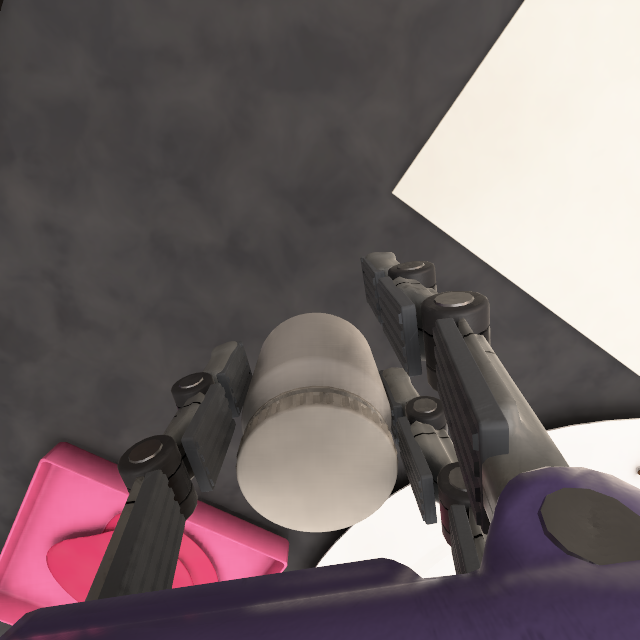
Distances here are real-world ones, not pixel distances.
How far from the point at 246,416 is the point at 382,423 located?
0.05 m

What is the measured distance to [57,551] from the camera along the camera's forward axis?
38.8 cm

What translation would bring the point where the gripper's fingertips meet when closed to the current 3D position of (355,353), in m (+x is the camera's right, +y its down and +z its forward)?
(0.019, -0.006, 0.002)

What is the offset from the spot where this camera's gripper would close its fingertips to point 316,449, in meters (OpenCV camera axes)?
(0.003, 0.022, -0.029)

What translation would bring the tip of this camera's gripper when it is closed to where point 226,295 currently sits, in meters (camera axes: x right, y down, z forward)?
(-0.075, -0.041, 0.164)

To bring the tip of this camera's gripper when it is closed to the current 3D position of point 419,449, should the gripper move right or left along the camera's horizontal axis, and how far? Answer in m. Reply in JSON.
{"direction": "right", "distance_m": 0.036}

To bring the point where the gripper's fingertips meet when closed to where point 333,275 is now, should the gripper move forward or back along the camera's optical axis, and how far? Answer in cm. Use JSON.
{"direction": "forward", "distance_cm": 15.9}

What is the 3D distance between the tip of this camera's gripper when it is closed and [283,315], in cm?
17.5

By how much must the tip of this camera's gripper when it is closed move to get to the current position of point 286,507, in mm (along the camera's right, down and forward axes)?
(-7, 44, -20)

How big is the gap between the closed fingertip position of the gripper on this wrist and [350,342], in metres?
0.02

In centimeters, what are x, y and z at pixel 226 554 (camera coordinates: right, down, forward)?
(-10.4, 26.0, 40.4)

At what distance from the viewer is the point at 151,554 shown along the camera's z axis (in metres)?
0.08

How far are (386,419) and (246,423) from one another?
0.173 ft

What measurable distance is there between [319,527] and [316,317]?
0.287ft

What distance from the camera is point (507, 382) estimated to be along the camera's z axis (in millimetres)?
61

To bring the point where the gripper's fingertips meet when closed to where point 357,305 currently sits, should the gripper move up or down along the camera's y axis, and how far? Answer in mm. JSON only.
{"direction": "up", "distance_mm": 33}

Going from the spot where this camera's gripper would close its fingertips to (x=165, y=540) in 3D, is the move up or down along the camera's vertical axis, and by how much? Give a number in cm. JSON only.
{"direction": "down", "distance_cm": 3.1}

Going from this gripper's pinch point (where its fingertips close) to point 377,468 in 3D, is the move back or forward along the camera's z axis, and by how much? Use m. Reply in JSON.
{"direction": "back", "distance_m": 0.026}

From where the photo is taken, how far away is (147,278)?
0.996 ft

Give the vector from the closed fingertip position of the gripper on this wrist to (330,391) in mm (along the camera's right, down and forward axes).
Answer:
(8, 4, -25)
